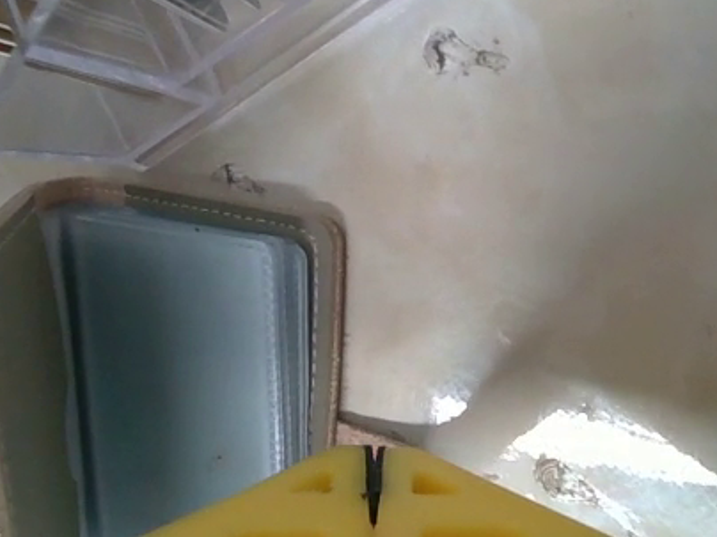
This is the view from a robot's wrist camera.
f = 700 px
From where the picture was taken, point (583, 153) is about 101 mm away.
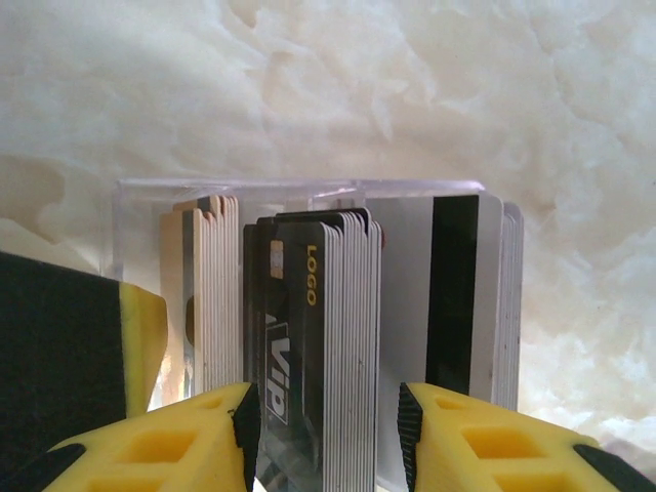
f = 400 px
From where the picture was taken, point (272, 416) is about 117 mm away.
